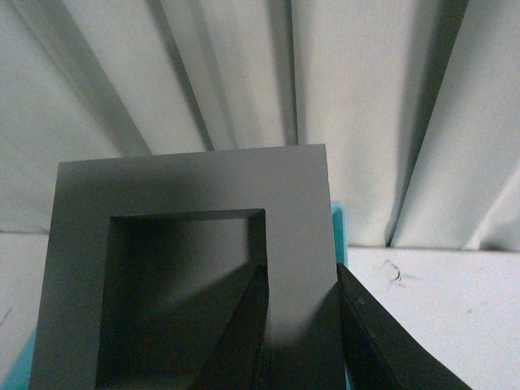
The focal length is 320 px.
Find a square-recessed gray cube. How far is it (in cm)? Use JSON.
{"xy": [159, 239], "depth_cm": 11.0}
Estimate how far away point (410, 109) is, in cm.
26.8
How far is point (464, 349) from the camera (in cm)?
33.8
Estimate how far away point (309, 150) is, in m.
0.10
